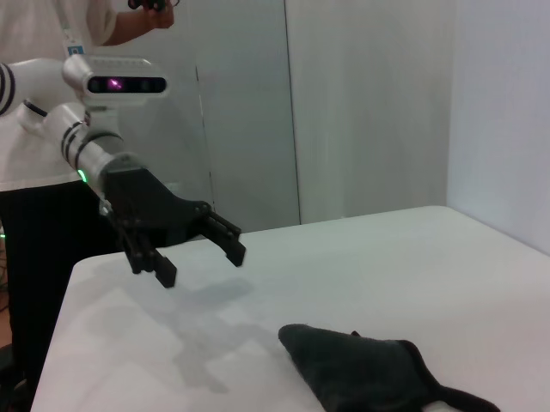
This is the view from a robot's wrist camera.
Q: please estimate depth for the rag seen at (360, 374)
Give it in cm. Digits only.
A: 42.8
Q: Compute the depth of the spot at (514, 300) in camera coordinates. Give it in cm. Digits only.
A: 57.0
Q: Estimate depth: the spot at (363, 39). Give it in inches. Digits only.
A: 51.4
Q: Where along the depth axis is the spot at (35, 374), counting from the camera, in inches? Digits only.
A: 52.2
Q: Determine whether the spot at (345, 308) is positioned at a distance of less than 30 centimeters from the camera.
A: No.
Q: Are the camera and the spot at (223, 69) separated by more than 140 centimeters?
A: Yes.
